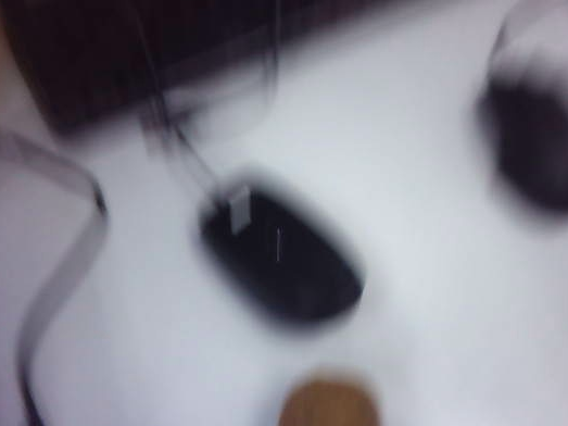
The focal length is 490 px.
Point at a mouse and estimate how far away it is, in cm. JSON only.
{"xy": [278, 257], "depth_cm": 27.9}
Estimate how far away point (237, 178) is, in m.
0.349
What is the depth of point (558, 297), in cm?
31.7
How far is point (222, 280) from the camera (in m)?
0.312
